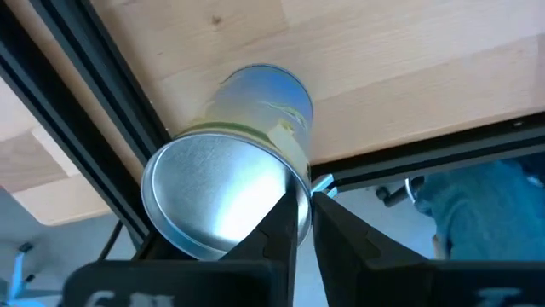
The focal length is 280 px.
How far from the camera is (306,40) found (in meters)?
0.163

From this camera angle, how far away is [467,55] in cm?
15.5

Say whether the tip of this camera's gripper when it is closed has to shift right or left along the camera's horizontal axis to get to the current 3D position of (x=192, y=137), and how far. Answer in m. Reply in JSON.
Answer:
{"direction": "left", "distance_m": 0.038}

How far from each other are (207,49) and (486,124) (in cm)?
18.3

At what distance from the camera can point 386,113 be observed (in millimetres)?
178

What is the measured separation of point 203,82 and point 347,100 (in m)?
0.096

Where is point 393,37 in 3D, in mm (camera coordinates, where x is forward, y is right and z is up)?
(155, 68, 68)

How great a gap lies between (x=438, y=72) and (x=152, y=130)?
0.193m

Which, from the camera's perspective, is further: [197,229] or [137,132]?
[137,132]

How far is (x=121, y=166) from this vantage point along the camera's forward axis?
22.7 cm

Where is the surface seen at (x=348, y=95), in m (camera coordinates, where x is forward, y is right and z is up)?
(0.176, 0.047, 0.039)

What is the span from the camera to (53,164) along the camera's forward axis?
23.7 cm

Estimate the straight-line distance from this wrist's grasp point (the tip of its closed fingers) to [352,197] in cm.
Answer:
11.4

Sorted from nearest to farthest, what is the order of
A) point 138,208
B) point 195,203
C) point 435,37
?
point 195,203 < point 435,37 < point 138,208

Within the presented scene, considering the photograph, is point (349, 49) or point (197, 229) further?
point (349, 49)

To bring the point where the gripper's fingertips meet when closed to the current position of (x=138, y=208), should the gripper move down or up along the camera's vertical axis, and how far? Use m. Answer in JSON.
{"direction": "down", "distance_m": 0.026}

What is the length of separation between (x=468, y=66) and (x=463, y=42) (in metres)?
0.014

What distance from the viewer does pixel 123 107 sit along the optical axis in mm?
187

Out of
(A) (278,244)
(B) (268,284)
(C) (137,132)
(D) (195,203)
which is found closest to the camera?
(B) (268,284)

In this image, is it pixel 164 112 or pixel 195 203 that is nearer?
pixel 195 203

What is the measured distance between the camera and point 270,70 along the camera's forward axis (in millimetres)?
168

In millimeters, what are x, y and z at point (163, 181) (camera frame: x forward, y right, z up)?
(107, -43, -10)

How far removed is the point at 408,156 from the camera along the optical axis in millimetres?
186

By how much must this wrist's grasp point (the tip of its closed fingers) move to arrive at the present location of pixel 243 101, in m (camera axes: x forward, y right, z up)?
(0.007, -0.023, 0.042)

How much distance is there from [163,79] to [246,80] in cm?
7.5

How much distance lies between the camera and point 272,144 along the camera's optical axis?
0.307 ft
